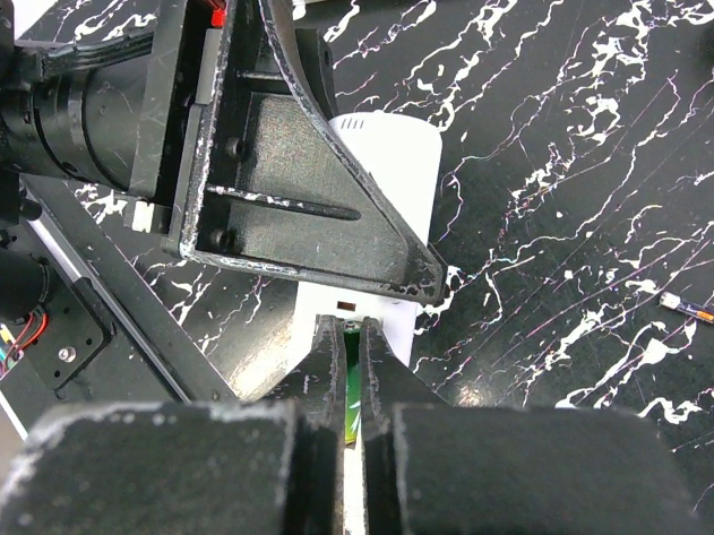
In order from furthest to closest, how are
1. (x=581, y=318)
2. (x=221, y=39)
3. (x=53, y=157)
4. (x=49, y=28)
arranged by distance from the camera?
(x=49, y=28), (x=581, y=318), (x=53, y=157), (x=221, y=39)

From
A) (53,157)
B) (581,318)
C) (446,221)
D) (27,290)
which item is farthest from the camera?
(27,290)

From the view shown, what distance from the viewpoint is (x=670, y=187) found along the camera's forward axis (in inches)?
13.32

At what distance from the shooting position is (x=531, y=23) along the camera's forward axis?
1.279ft

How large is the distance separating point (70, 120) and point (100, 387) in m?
0.303

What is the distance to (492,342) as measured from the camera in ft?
1.110

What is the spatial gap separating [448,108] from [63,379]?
0.414 meters

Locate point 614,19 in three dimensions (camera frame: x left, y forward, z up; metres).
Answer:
(-0.222, 0.376, 0.213)

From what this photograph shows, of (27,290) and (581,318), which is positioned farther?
(27,290)

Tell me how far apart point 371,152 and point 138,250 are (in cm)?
33.6

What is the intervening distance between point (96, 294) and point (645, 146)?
19.32 inches

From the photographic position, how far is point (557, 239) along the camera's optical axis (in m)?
0.346

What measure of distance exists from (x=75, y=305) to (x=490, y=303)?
1.194 feet

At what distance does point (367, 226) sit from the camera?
143 millimetres

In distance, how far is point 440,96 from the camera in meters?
0.390

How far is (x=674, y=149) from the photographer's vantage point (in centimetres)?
34.4

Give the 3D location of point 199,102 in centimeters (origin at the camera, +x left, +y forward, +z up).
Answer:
(5.1, 14.5, 5.4)

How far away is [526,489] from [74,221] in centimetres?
50.3

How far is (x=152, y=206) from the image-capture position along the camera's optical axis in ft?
0.439

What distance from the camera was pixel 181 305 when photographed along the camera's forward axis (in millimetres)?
393

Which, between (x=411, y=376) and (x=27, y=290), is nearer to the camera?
(x=411, y=376)

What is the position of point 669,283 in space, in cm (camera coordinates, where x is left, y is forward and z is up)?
(-23.2, 32.4, -1.2)

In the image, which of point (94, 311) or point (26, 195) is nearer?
point (94, 311)
